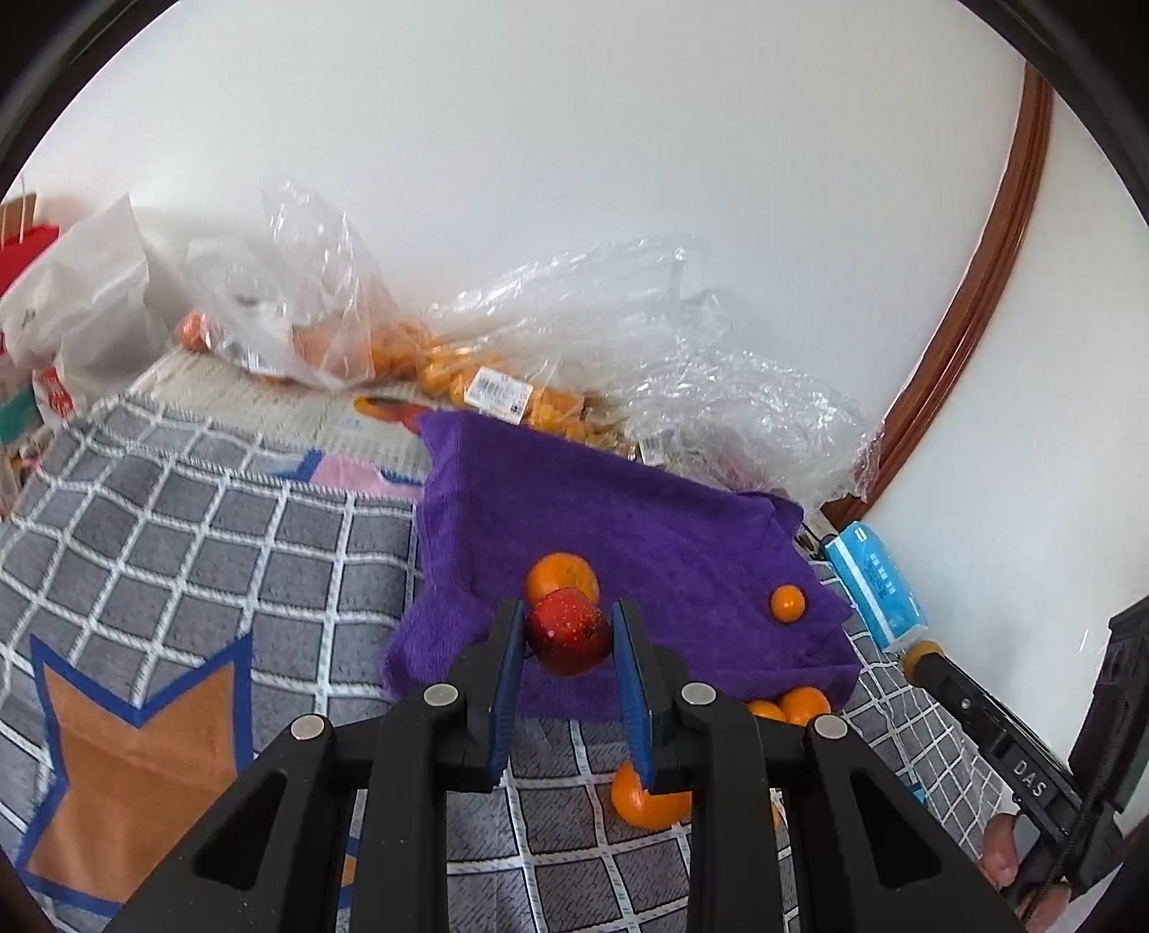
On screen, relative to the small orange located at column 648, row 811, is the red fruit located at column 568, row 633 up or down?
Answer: up
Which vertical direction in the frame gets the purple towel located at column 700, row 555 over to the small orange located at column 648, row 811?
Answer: down
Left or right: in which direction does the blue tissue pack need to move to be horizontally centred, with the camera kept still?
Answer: left
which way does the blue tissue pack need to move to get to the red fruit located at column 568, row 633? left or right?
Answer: left
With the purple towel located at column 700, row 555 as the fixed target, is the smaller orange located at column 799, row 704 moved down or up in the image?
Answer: up
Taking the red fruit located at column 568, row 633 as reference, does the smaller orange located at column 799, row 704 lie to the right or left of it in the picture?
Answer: right
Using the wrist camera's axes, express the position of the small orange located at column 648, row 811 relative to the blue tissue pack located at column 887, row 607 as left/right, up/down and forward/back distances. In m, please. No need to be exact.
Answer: 0.32 m left / 0.02 m down / 0.23 m back
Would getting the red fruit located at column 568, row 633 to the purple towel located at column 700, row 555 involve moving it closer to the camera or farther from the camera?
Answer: farther
